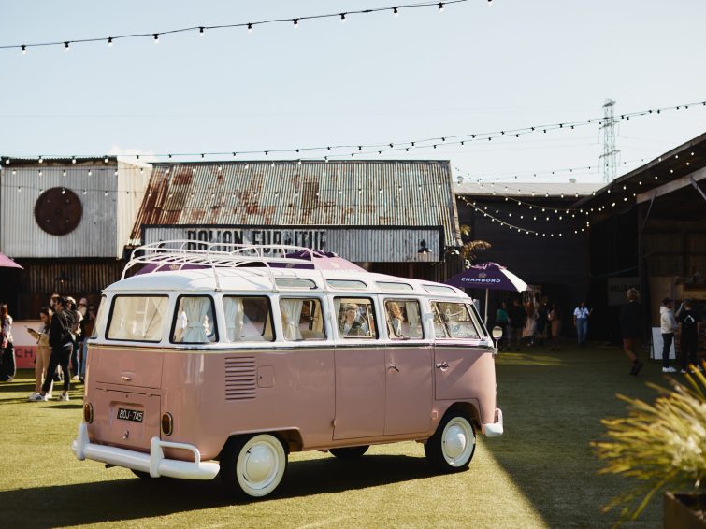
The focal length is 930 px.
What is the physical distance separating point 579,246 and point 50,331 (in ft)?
91.3

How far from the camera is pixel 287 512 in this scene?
25.8 ft

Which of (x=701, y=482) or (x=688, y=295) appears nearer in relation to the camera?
(x=701, y=482)

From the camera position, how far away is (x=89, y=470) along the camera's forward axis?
995cm

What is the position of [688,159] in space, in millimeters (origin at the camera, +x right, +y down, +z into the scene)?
(9284, -2909, 25602)

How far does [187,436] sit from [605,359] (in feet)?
70.5

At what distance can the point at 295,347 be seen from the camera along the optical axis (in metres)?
8.68

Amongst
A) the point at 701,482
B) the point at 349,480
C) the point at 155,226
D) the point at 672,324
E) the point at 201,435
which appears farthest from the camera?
the point at 155,226

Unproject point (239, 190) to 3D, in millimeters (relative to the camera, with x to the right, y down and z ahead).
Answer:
(-4255, -2796, 34939)

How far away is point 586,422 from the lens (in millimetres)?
13701

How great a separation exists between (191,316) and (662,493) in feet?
14.7

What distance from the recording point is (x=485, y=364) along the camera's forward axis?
10481 mm

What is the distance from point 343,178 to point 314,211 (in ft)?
8.27

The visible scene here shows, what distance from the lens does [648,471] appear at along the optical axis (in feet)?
13.8

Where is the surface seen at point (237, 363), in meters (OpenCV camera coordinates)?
(-1.03, 0.87, 8.23)

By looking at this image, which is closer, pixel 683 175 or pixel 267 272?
pixel 267 272

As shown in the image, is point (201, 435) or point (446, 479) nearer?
point (201, 435)

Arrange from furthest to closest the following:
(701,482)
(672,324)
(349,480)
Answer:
(672,324) → (349,480) → (701,482)

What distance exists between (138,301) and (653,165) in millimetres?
21319

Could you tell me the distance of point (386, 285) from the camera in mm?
9834

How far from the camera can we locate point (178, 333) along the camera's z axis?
8160mm

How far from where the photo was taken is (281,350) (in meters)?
8.57

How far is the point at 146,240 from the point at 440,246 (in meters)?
9.26
